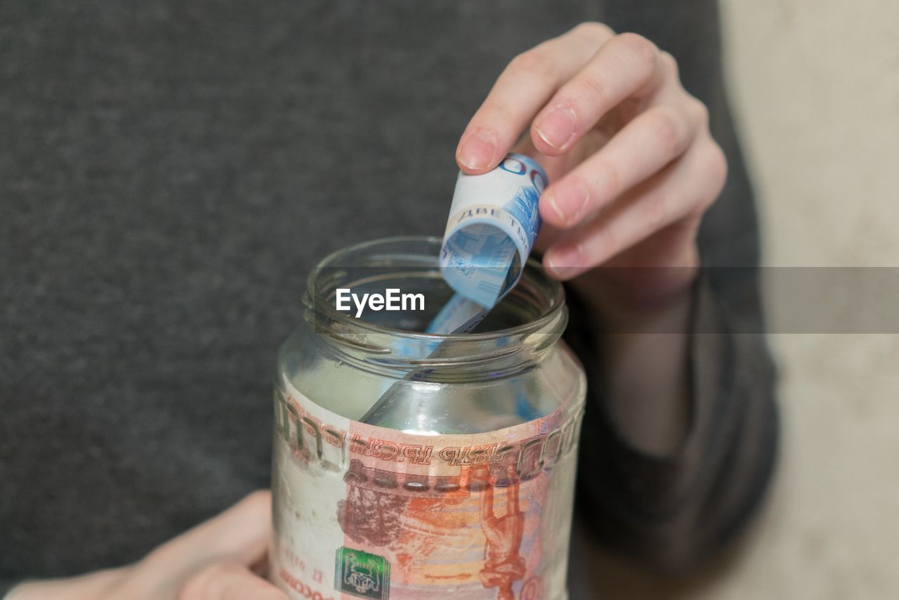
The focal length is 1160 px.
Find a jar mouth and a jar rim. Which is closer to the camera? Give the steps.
Jar mouth: pixel (424, 268), depth ≈ 40.8 cm
Jar rim: pixel (384, 329), depth ≈ 33.9 cm
Depths: 33.9 < 40.8
Closer: jar rim
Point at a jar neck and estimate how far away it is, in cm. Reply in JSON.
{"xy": [423, 349], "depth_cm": 33.9}
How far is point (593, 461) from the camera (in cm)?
55.0
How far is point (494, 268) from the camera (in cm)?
34.9
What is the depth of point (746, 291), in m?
0.521
